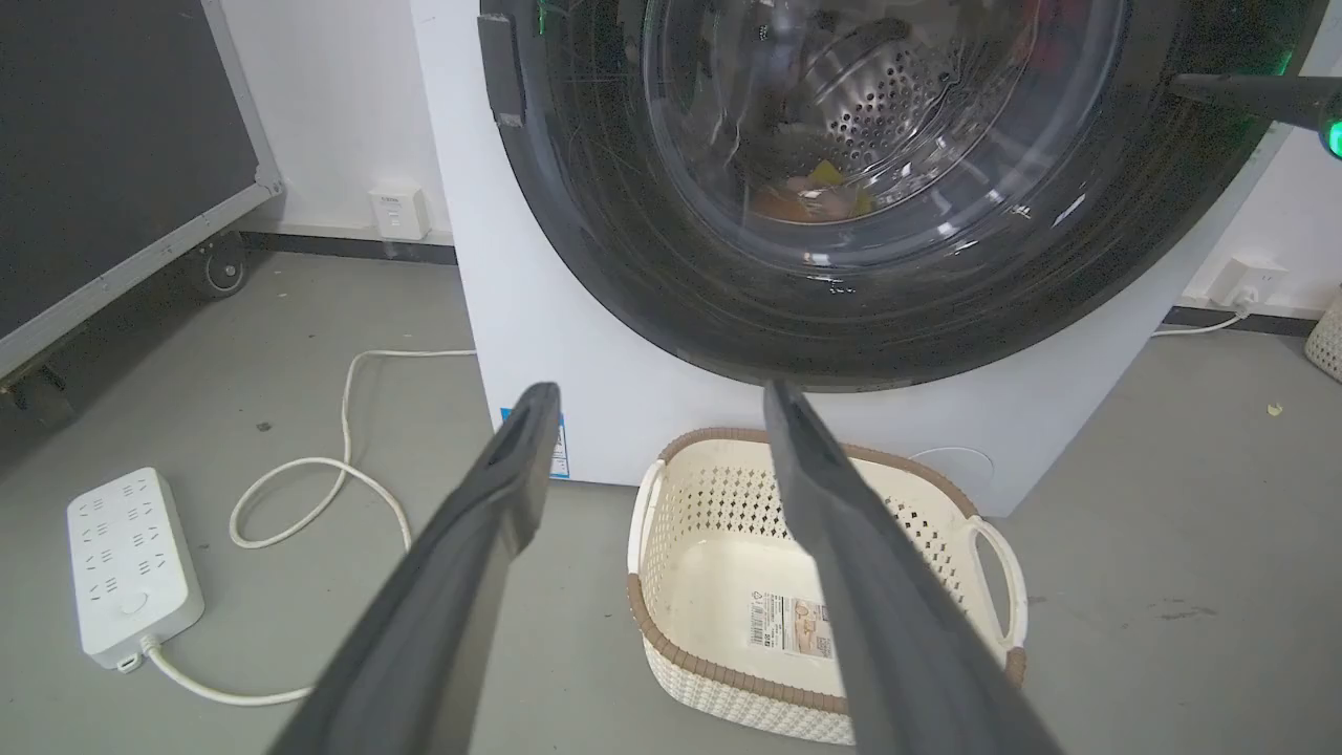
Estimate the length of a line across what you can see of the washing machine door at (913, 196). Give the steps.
Real span ≈ 46.6 cm
Endpoints: (524, 196), (1218, 196)
Span in pixels = 1218 − 524 = 694 px
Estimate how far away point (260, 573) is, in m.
0.545
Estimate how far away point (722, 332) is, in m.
0.422
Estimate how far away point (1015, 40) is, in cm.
34.1
